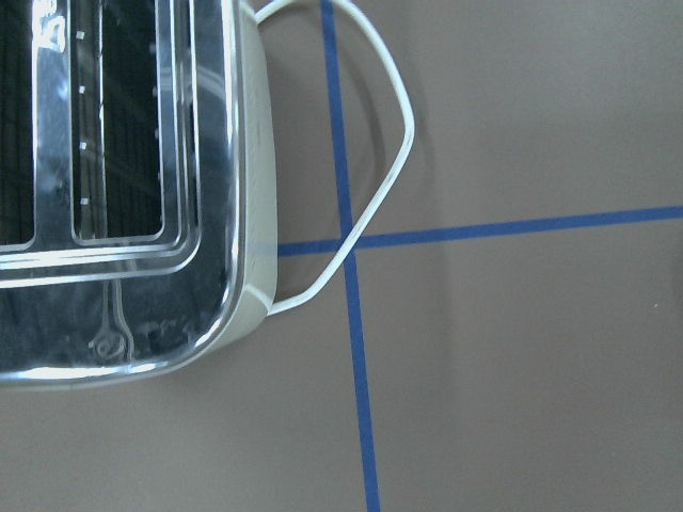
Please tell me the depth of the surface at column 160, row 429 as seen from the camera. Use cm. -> 38.5
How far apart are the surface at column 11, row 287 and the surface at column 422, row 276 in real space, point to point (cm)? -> 28.0
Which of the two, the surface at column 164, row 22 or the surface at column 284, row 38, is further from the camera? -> surface at column 284, row 38
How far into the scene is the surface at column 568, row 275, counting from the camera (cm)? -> 40.3
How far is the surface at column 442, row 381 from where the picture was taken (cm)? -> 39.3
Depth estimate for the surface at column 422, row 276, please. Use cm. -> 40.0
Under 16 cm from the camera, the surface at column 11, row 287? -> no
